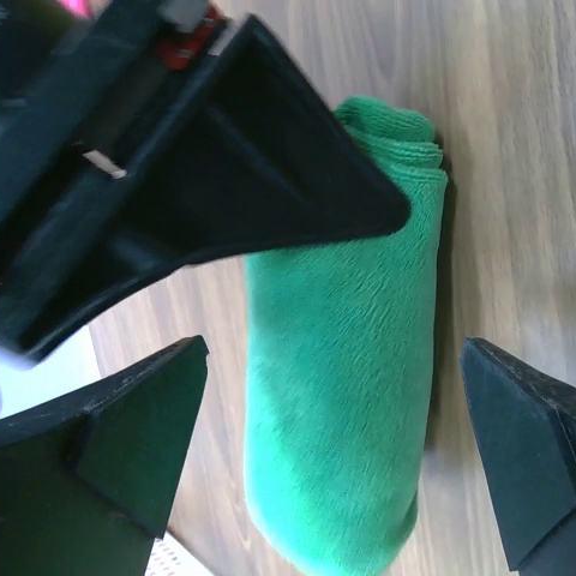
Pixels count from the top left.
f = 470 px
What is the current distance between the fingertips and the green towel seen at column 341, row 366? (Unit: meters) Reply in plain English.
The green towel seen at column 341, row 366 is located 0.013 meters from the end effector's fingertips.
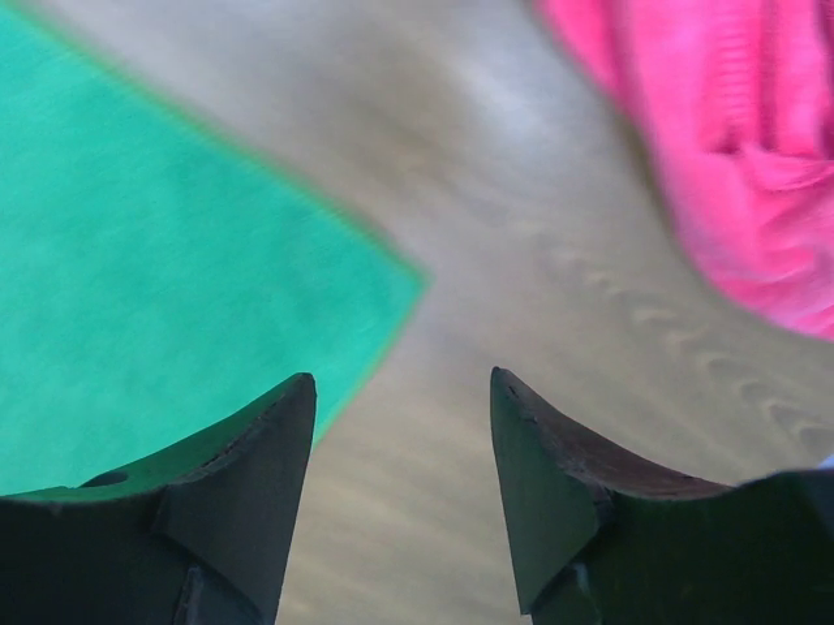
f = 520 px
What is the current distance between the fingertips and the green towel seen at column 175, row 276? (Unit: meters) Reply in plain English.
The green towel seen at column 175, row 276 is located 0.139 meters from the end effector's fingertips.
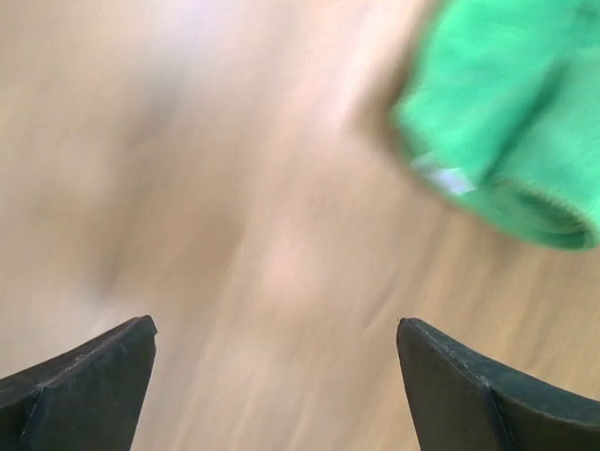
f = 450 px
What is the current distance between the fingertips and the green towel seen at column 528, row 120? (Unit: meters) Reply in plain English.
The green towel seen at column 528, row 120 is located 0.207 meters from the end effector's fingertips.
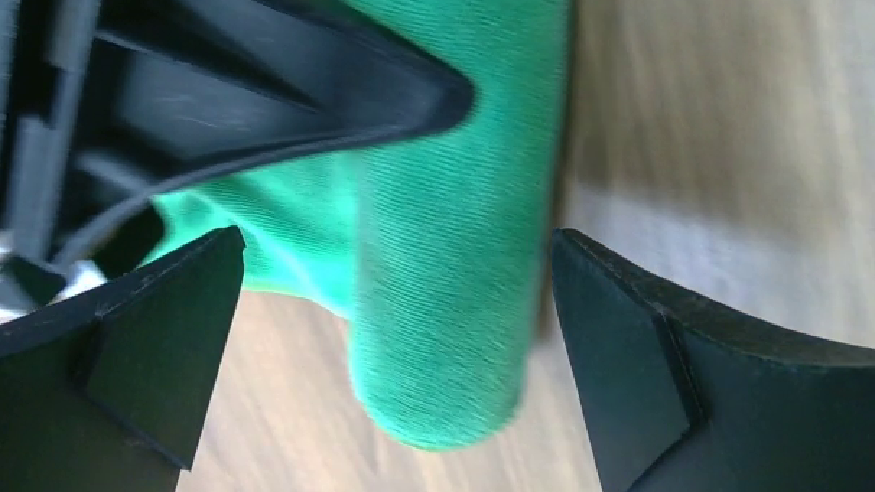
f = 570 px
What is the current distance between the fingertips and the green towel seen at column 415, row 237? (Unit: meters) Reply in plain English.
The green towel seen at column 415, row 237 is located 0.011 meters from the end effector's fingertips.
